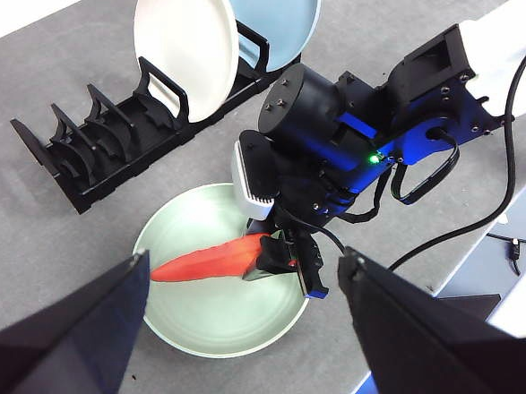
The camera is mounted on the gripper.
Q1. how much to nudge the hand left or right for the orange-red carrot
A1. Best guess: 0.02 meters to the left.

Q2. Robot self-check: advance 0.1 meters in gripper direction; still short of the orange-red carrot? Reply YES or NO.
A2. YES.

